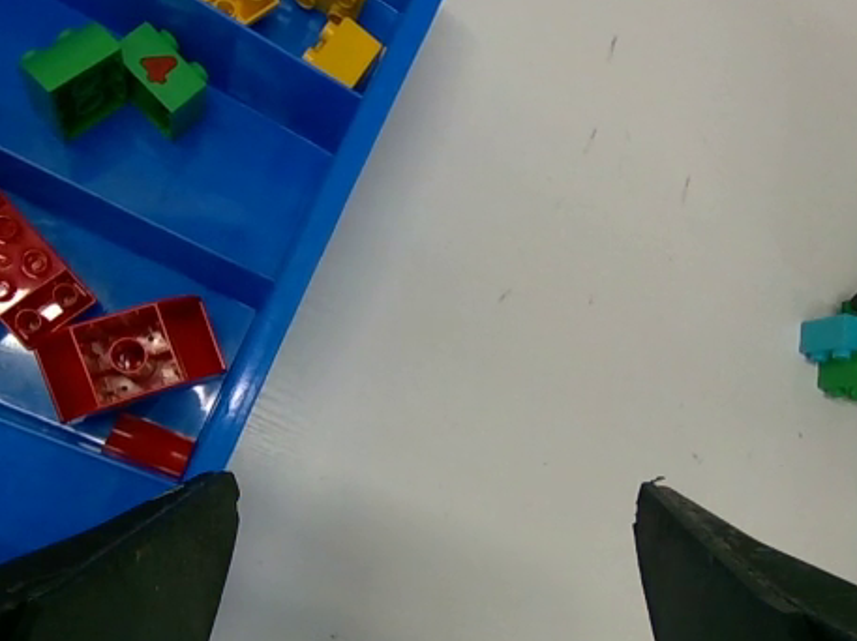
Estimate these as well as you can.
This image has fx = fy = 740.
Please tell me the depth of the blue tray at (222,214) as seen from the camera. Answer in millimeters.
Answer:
320 mm
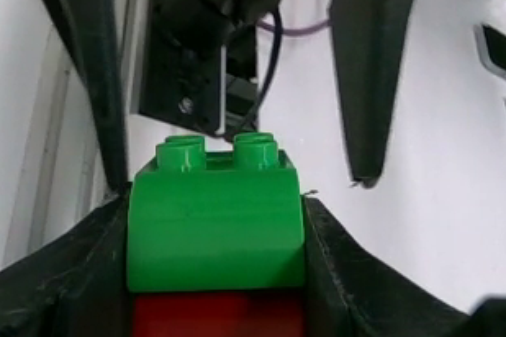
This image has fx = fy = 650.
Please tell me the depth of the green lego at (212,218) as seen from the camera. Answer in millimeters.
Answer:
115 mm
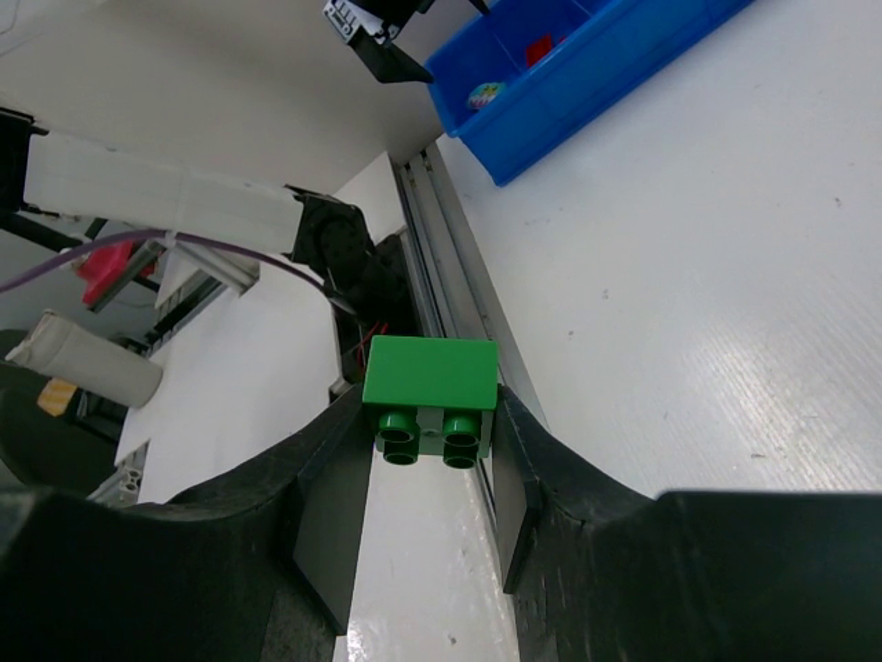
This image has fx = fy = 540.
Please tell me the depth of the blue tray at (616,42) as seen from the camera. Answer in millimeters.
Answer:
487 mm
